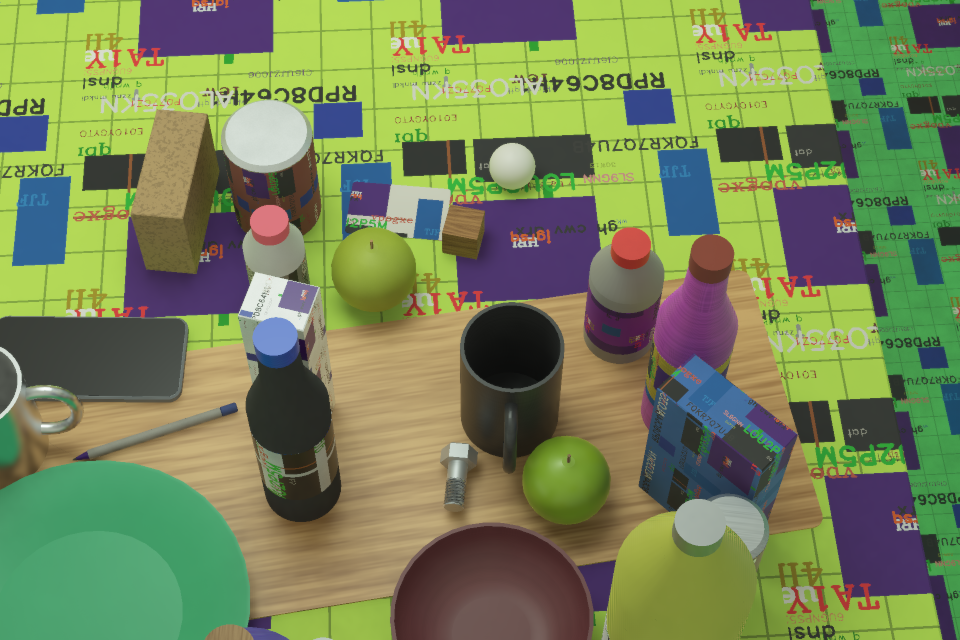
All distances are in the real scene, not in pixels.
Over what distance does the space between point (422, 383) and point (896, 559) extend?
0.397m

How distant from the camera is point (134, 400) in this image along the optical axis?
1.397 metres

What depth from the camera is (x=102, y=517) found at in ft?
4.397

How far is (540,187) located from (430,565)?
37.8 cm

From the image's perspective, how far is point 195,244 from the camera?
145.2 cm

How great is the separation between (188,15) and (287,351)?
22.29 inches

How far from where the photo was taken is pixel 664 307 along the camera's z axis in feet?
4.181

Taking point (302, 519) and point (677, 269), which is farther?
point (677, 269)

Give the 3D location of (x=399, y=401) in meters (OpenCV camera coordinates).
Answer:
(-0.065, 0.066, 1.403)

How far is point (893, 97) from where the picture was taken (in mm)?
2718

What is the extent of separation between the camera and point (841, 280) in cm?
146.8

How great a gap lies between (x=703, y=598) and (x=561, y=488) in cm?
27.5

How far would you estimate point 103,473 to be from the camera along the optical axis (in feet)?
4.422

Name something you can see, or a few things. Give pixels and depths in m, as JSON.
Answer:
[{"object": "bottle", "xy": [681, 579], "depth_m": 1.032}, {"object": "box", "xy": [175, 191], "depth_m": 1.410}]

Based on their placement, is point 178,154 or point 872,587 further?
point 178,154

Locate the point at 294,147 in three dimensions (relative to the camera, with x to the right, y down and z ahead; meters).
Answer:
(-0.149, -0.139, 1.400)

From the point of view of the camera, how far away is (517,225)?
1495 mm

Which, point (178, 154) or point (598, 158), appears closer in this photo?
point (178, 154)
